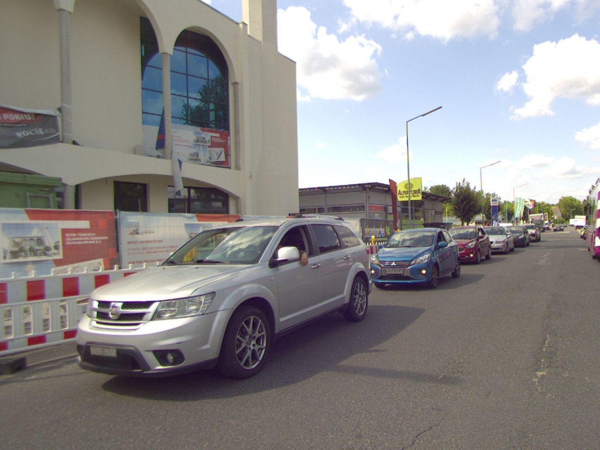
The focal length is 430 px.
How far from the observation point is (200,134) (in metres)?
21.7

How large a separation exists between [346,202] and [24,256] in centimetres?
2949

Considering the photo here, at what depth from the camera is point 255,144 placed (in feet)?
79.0

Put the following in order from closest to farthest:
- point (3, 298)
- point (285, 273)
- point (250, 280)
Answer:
point (250, 280) < point (285, 273) < point (3, 298)

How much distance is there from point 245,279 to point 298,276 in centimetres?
103

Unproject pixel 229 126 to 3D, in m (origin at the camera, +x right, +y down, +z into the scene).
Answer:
(-3.55, -4.85, 22.48)

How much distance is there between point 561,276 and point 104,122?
686 inches

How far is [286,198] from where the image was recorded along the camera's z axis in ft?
86.6

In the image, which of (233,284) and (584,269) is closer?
(233,284)

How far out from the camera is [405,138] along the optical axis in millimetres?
27693

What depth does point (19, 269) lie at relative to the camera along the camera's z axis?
710 cm

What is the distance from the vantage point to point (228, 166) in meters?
22.4

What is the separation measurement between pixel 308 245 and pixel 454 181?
4707cm

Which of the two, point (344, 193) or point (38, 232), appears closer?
point (38, 232)

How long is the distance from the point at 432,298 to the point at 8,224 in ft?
23.9

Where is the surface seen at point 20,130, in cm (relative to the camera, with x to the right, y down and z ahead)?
(-857, -281, 1424)

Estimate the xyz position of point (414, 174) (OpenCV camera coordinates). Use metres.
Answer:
(8.97, -3.80, 32.81)

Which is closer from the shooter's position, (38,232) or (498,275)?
(38,232)

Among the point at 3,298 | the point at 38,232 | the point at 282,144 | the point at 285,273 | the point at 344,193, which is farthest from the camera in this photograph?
the point at 344,193

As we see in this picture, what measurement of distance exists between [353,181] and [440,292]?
25.4 metres

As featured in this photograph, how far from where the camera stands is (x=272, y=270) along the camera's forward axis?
16.4 ft

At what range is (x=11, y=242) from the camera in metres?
7.16

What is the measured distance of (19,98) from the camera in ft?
52.8
